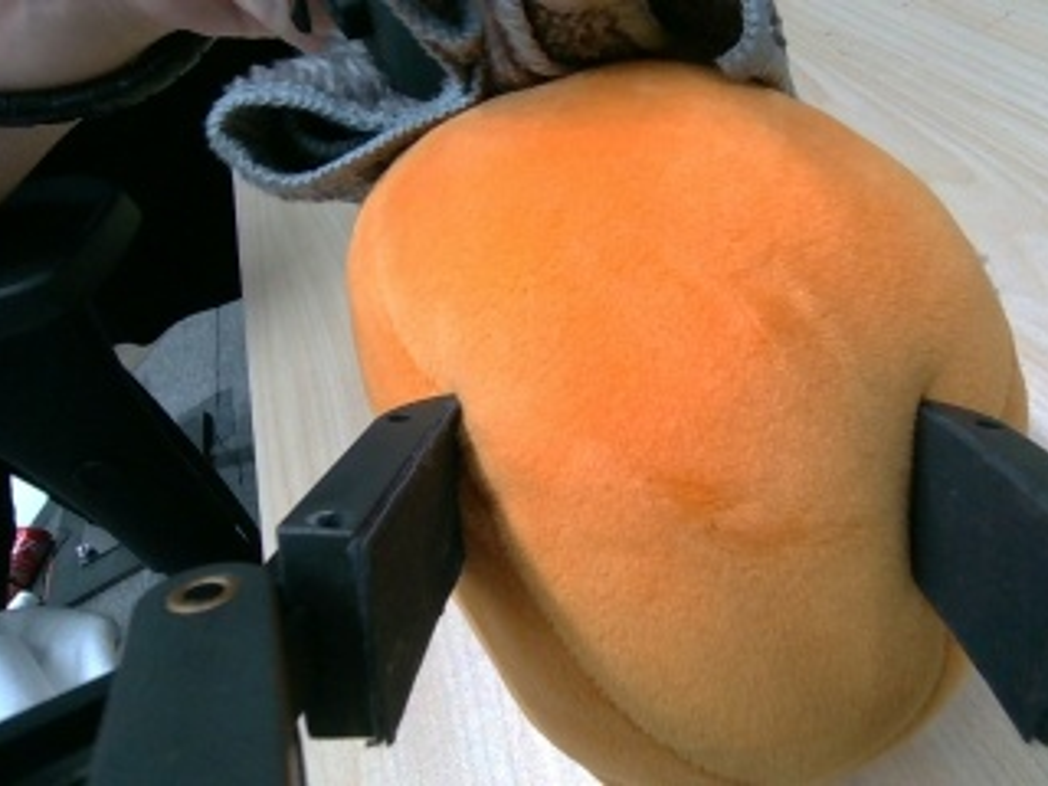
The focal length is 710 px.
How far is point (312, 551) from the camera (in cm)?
6.3
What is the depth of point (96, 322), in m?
0.367
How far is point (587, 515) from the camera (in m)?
0.082
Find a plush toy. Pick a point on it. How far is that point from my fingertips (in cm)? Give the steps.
Where the fingertips would meet: pixel (668, 434), depth ≈ 11.2 cm
Plush toy: pixel (673, 443), depth ≈ 9.8 cm
Ahead = object depth - fingertip depth = 9.8 - 11.2 = -1.4 cm
Right of the fingertips ≈ 0.0 cm
Down from the fingertips ≈ 0.0 cm
Total distance = sqrt(ahead^2 + right^2 + down^2) = sqrt((-1.4)^2 + 0.0^2 + 0.0^2) = 1.4 cm
